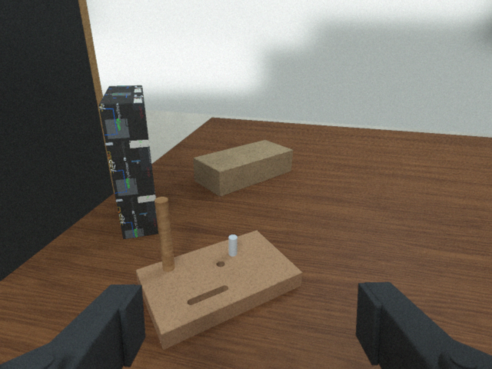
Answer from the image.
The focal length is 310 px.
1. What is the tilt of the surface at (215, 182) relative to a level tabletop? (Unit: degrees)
90°
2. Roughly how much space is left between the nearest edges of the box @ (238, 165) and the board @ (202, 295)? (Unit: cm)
10.5 cm
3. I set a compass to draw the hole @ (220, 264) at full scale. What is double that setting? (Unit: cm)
0.7 cm
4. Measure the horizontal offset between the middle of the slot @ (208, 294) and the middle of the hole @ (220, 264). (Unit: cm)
3.5 cm
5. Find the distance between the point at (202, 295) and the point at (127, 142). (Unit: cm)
14.7 cm
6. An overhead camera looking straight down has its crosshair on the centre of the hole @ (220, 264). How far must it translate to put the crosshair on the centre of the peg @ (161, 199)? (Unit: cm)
4.3 cm
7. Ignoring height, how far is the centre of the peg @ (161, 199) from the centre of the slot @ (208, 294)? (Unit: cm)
4.6 cm
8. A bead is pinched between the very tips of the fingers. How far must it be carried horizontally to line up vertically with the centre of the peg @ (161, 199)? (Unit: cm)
13.8 cm
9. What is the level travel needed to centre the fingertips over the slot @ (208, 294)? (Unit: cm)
9.8 cm
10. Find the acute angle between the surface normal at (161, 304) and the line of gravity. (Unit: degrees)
0°
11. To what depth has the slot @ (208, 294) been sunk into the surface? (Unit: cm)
0.7 cm
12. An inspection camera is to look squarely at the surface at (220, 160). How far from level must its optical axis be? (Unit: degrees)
90°
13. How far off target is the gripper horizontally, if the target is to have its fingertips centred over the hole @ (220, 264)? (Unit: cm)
13.1 cm
